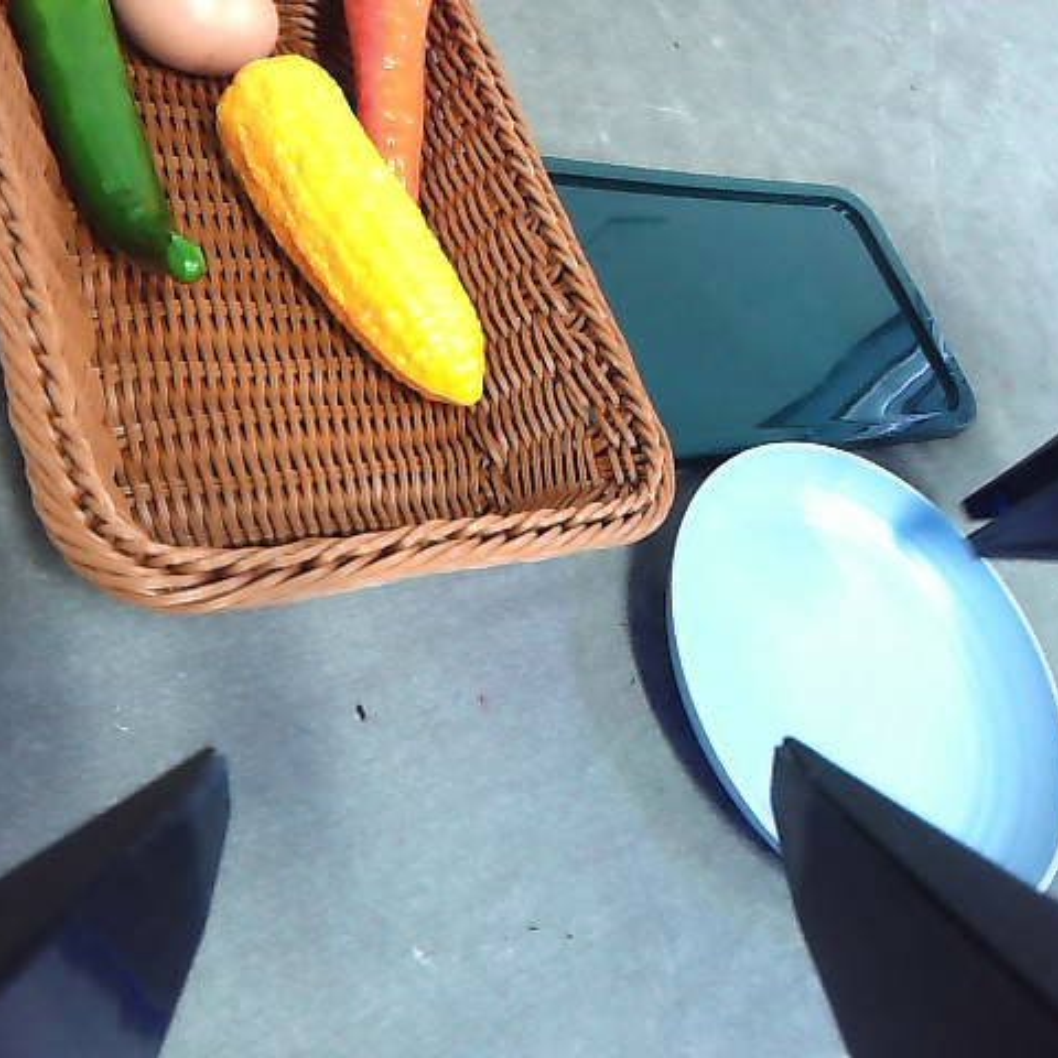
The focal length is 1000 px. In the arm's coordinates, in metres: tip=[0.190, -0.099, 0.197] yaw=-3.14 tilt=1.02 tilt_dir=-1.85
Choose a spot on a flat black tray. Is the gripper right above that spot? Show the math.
Flat black tray: at (752, 300)
Going straight down, the gripper lands at: (221, 1008)
Offset right in the picture ≈ 0.211 m
Offset up in the picture ≈ 0.335 m
Picture right, in the arm's axes = (cos(yaw), sin(yaw)) = (cos(-3.14), sin(-3.14)) = (-1.000, -0.002)
Picture up, in the arm's axes = (-sin(yaw), cos(yaw)) = (0.002, -1.000)
Move = offset right × picture right + offset up × picture up = 0.211 × (-1.000, -0.002) + 0.335 × (0.002, -1.000) = (-0.210, -0.335) m
Goal = tip + move = (0.190, -0.099) + (-0.210, -0.335) = (-0.020, -0.434) m
Distance to move = √((-0.210)² + (-0.335)²) = 0.395 m
Lined up (within 0.02 m)? 0.395 ≥ 0.02, so no
